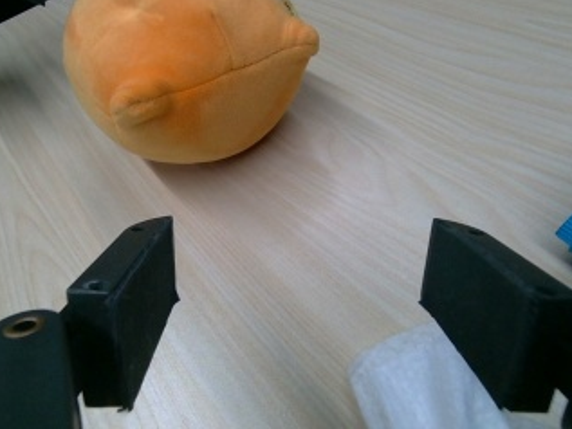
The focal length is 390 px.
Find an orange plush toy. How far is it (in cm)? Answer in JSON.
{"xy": [186, 63], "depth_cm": 17.6}
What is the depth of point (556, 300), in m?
0.064
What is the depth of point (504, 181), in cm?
19.6
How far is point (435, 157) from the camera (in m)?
0.214
